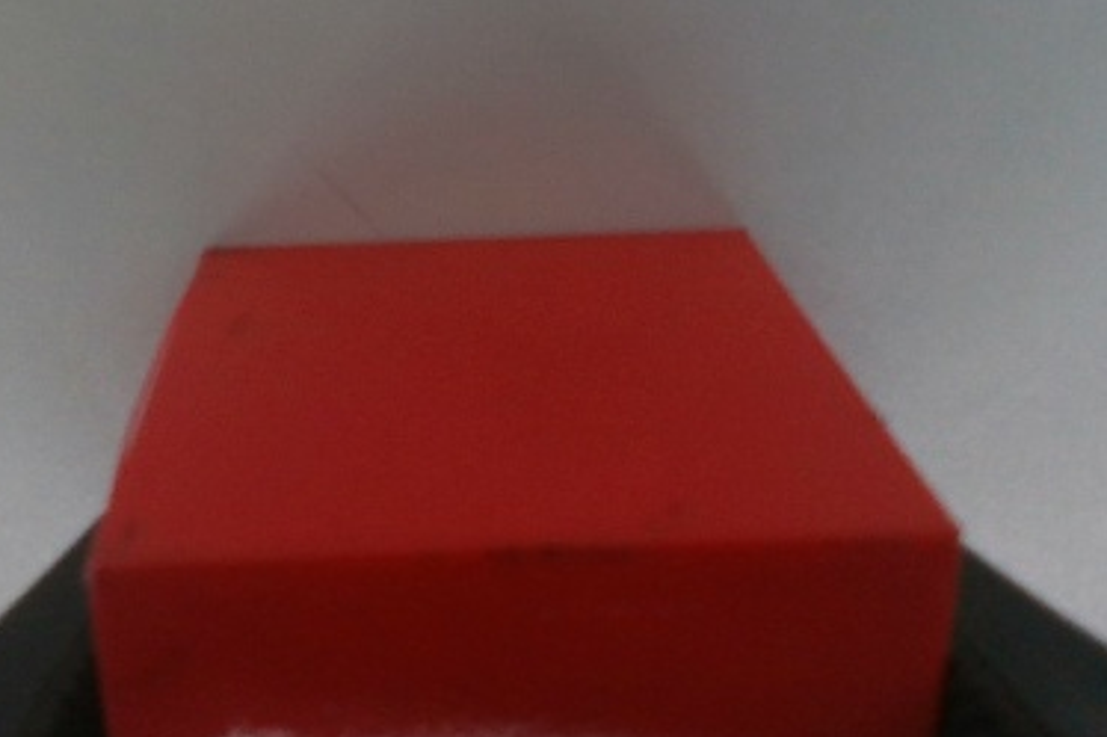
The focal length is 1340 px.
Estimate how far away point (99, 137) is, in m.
0.112
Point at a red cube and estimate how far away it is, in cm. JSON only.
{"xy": [522, 483], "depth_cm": 8.3}
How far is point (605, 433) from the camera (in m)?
0.089
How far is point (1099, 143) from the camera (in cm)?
11.9
